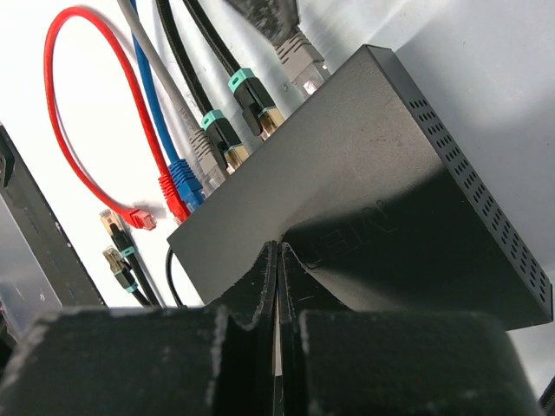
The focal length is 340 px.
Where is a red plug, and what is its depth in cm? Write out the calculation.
Position in the image: (176, 205)
Edge pixels: (161, 176), (184, 220)
Size in the image = √((184 - 161)² + (220 - 176)²) = 50 px
Physical size ≈ 3.1 cm
Depth = focal length × physical size / size in the image = 340 × 3.1 / 50 = 21.1 cm
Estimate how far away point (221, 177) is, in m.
0.175
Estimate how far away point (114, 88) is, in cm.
25.2
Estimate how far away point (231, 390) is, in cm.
4.1
